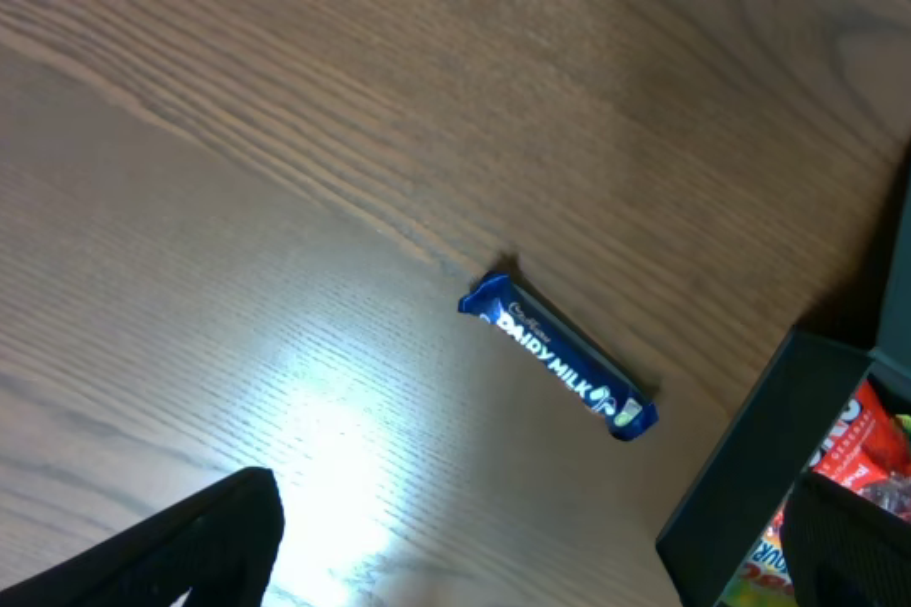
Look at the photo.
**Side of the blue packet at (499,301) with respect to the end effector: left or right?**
Left, that's it.

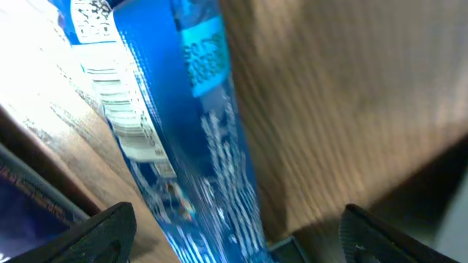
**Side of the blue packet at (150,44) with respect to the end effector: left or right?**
Left, that's it.

